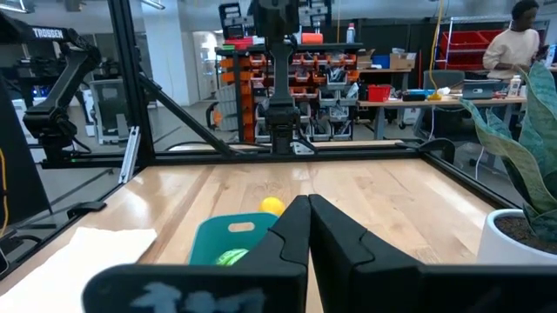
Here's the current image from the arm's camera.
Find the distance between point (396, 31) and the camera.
Around 3.53 m.
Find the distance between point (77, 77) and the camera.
Around 0.76 m.
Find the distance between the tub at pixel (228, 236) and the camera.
Around 0.36 m.
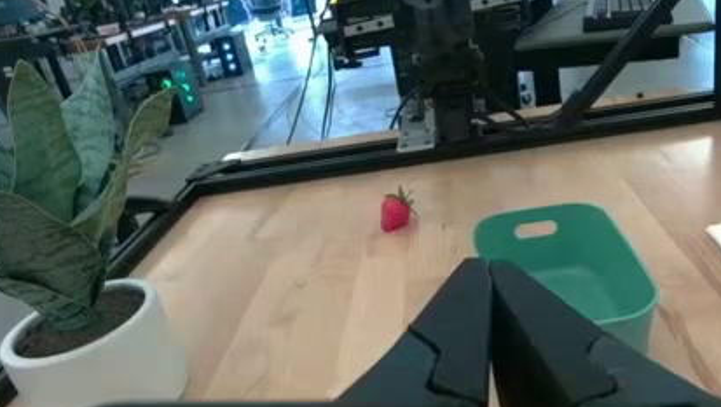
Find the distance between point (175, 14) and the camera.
Around 4.91 m.
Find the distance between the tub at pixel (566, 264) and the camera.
Around 0.43 m.
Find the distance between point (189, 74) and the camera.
Around 5.06 m.
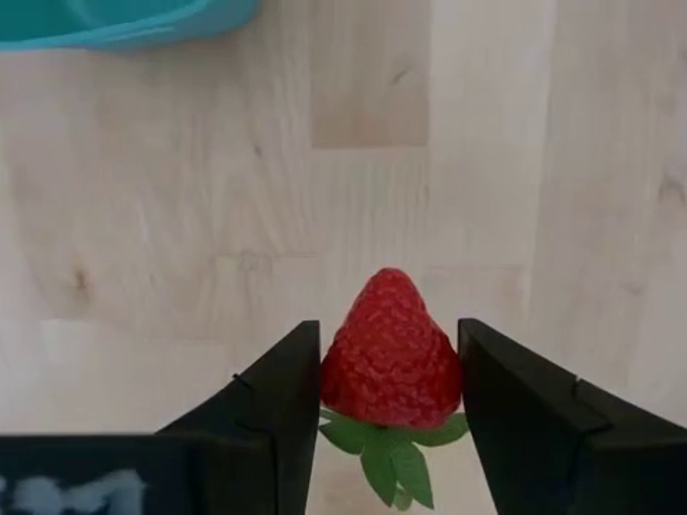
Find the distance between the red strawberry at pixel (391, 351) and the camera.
Around 0.09 m.
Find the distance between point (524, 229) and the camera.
Around 0.20 m.
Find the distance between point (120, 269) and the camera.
Around 0.22 m.
